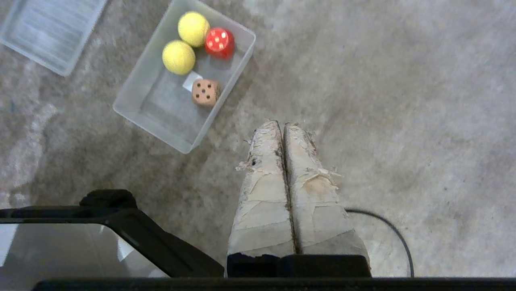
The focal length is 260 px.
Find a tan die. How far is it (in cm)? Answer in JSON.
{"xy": [205, 92], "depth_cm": 52.1}
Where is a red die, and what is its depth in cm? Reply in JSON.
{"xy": [219, 42], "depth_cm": 51.7}
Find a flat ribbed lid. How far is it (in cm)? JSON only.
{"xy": [50, 30], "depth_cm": 59.0}
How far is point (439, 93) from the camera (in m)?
0.554
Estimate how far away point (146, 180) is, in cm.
58.3
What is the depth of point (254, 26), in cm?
56.7
